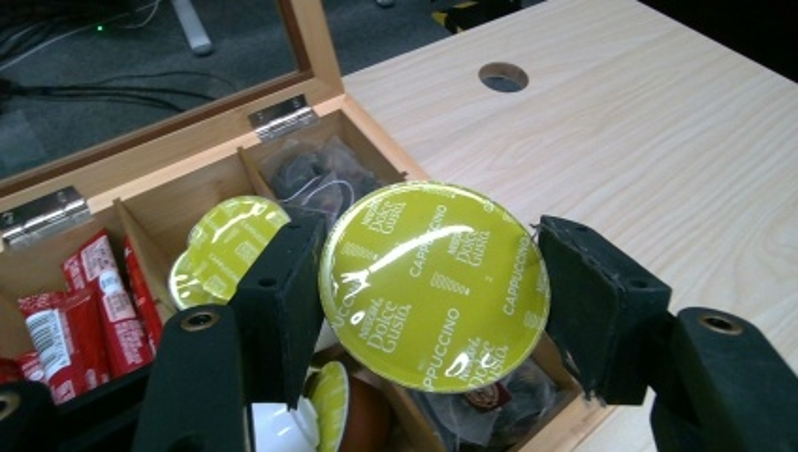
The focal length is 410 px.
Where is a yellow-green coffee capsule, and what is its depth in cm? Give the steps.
Location: (433, 285)
Endpoints: (320, 287), (548, 287)
Apparent size = 548 - 320 = 228 px
Actual size ~ 4.6 cm
Depth = focal length * actual size / apparent size = 410 * 4.6 / 228 = 8.3 cm
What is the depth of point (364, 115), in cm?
26.2
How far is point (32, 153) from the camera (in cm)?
122.8
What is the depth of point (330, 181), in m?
0.243
